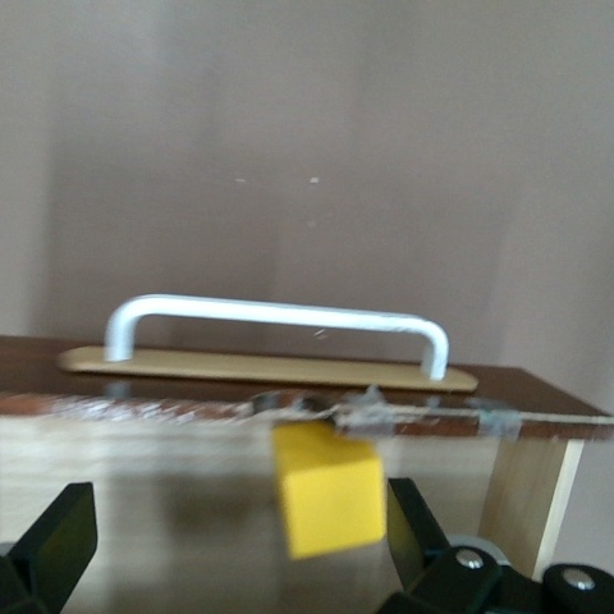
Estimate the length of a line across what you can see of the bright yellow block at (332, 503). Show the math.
Physical span ≈ 5.2 cm
Edge pixels: (324, 423), (338, 549)
Span in the image = √((338 − 324)² + (549 − 423)²) = 127 px
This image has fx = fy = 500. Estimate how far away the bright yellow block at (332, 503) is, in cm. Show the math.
Depth = focal length × physical span / span in the image = 500 × 5.2 / 127 = 20.5 cm
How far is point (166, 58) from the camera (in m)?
0.327
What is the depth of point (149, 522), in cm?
28.0
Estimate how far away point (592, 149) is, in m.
0.393
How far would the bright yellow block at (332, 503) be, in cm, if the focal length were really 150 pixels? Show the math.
Depth = focal length × physical span / span in the image = 150 × 5.2 / 127 = 6.1 cm
